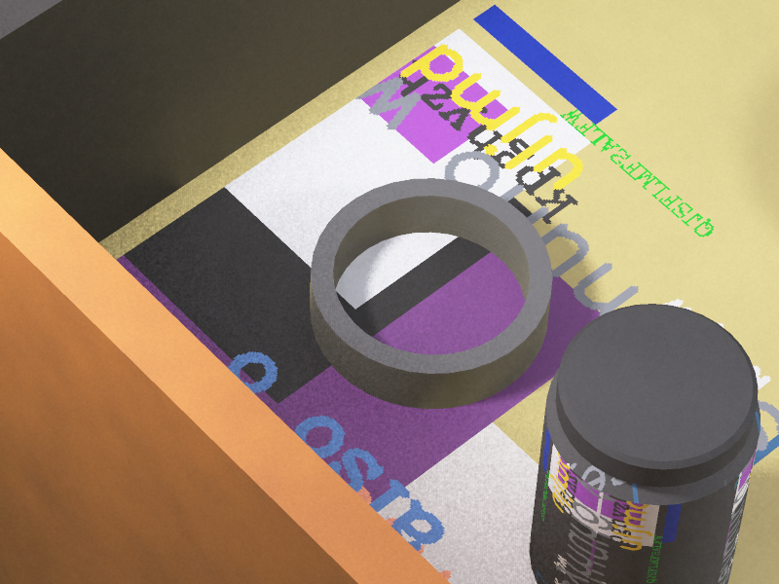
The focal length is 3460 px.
<question>Pixel (275, 243) is it farther from camera than the jar located at (645, 452)? True or false?</question>
<answer>True</answer>
<question>From the camera, how far is pixel (742, 419)? Answer in feet.</question>
<answer>3.9</answer>
<question>camera to pixel (92, 169) distance pls
Answer in feet.</question>
<answer>4.4</answer>
<question>What is the direct line distance between pixel (275, 243) and the jar located at (645, 452)? Answer in feet.</question>
<answer>0.8</answer>
<question>Which has more distance from the camera: pixel (699, 509) or pixel (688, 78)?</question>
<answer>pixel (688, 78)</answer>
<question>Depth reading at pixel (577, 362)? Answer in feet.</question>
<answer>3.9</answer>
<question>What's the camera's distance to pixel (736, 219)? Answer in feet.</question>
<answer>4.5</answer>
